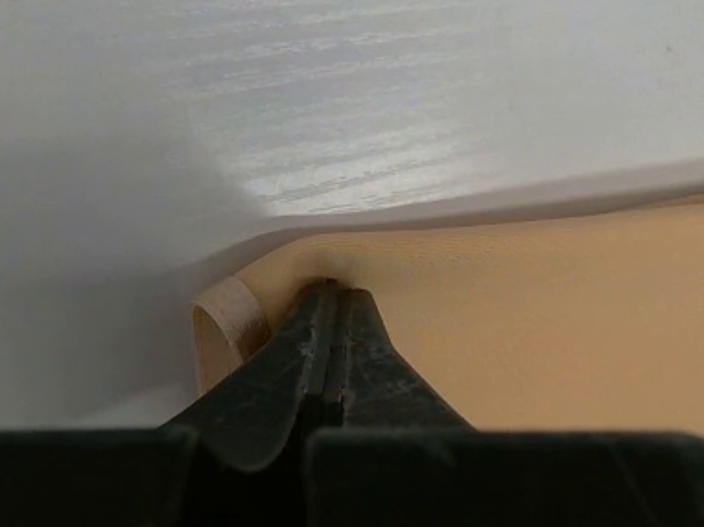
Question: What's the range from the camera to the spot at (701, 137)? (in cm) Use a full sentence.
Answer: The camera is separated from the spot at (701, 137) by 18.5 cm.

Question: What's the range from the camera to the spot at (480, 393)? (in cm) Use a full sentence.
Answer: The camera is separated from the spot at (480, 393) by 18.0 cm.

Question: What's the range from the camera to the spot at (581, 411)? (in cm) Use a full sentence.
Answer: The camera is separated from the spot at (581, 411) by 20.2 cm.

Question: What's the range from the camera to the spot at (220, 91)? (in cm) Use a full sentence.
Answer: The camera is separated from the spot at (220, 91) by 12.4 cm.

Question: What's the range from the camera to the spot at (669, 188)? (in cm) Use a full sentence.
Answer: The camera is separated from the spot at (669, 188) by 18.7 cm.

Question: What's the range from the camera to the spot at (295, 89)? (in cm) Use a full sentence.
Answer: The camera is separated from the spot at (295, 89) by 13.0 cm.

Question: Compute the depth of the spot at (688, 262) in camera coordinates. (in cm) Use a full sentence.
Answer: Relative to the camera, the spot at (688, 262) sits at a depth of 19.4 cm.

